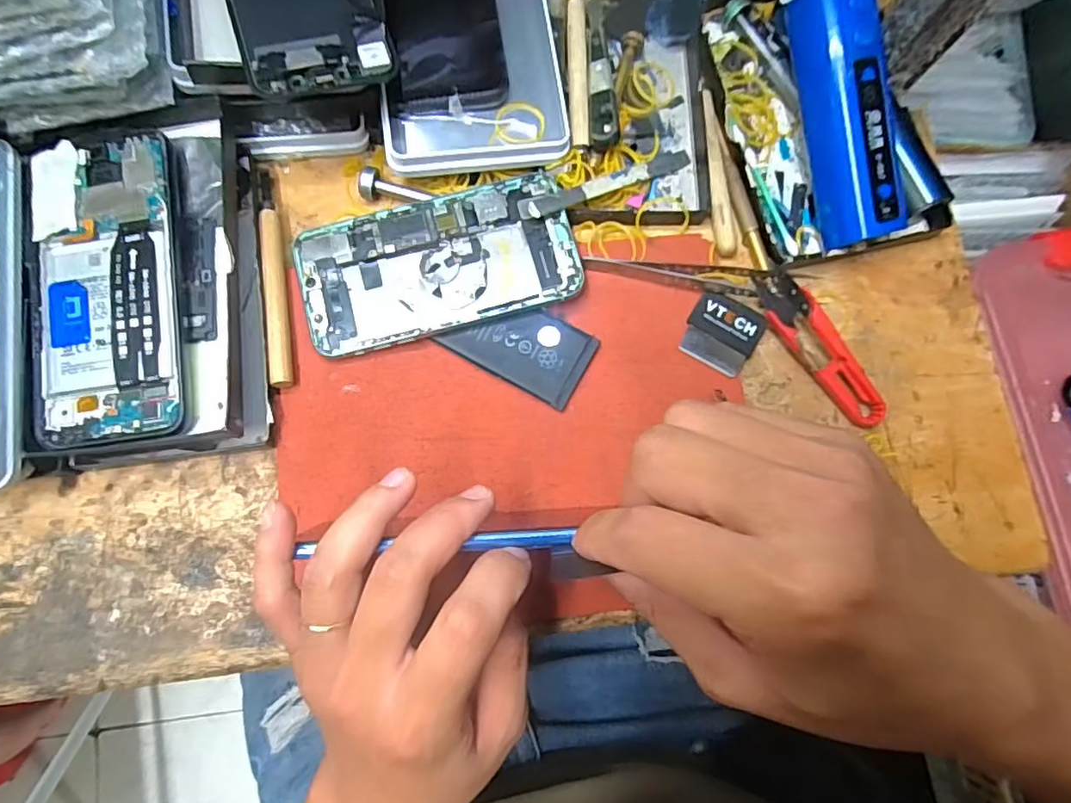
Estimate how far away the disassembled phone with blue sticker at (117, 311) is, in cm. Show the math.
Opposite edges: (95, 144), (109, 441)
Actual size across the view ≈ 14.7 cm
Apparent size = sqrt((109 - 95)^2 + (441 - 144)^2) = 297 px
Focal length ≈ 570 px
Distance from the camera = focal length * actual size / apparent size = 570 * 14.7 / 297 = 28.2 cm
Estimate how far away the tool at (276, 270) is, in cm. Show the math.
Opposite edges: (269, 176), (279, 389)
Actual size across the view ≈ 11.5 cm
Apparent size = sqrt((279 - 269)^2 + (389 - 176)^2) = 213 px
Distance from the camera = focal length * actual size / apparent size = 570 * 11.5 / 213 = 30.8 cm
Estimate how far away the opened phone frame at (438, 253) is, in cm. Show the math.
Opposite edges: (302, 300), (572, 231)
Actual size across the view ≈ 15.2 cm
Apparent size = sqrt((572 - 302)^2 + (300 - 231)^2) = 279 px
Distance from the camera = focal length * actual size / apparent size = 570 * 15.2 / 279 = 31.1 cm
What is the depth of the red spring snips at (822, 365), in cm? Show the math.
Opposite edges: (763, 274), (877, 426)
Actual size across the view ≈ 10.4 cm
Apparent size = sqrt((877 - 763)^2 + (426 - 274)^2) = 190 px
Distance from the camera = focal length * actual size / apparent size = 570 * 10.4 / 190 = 31.2 cm
